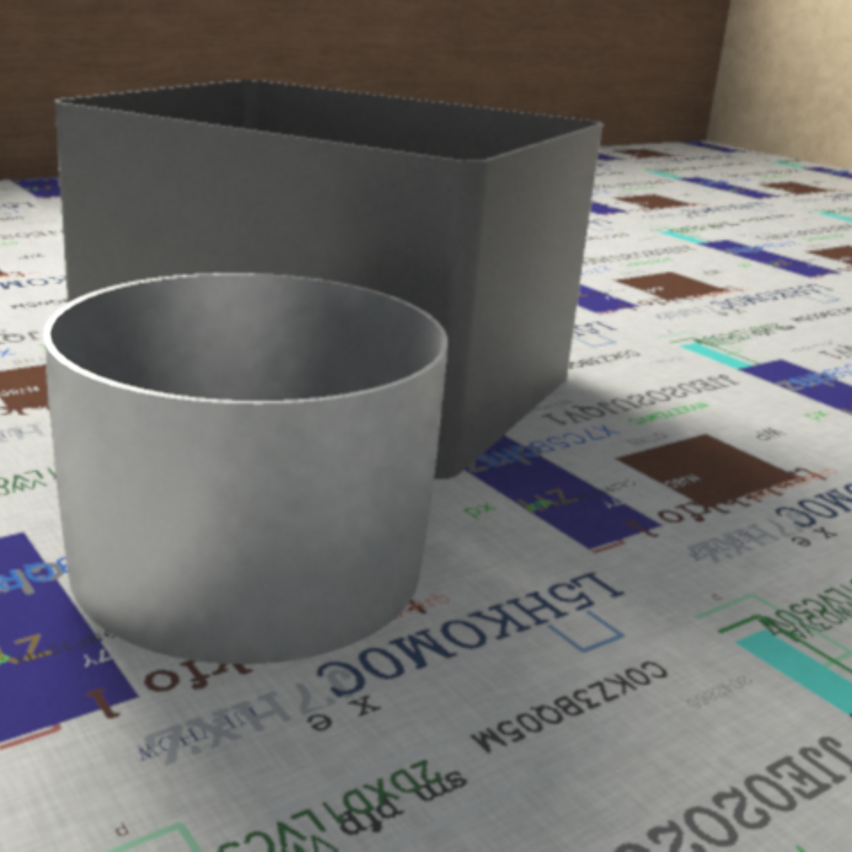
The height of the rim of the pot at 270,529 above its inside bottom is 91mm.
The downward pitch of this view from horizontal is 23 degrees.
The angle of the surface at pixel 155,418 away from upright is 0 degrees.
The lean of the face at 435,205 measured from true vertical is 0 degrees.
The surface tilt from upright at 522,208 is 0 degrees.
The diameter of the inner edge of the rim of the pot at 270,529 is 139mm.
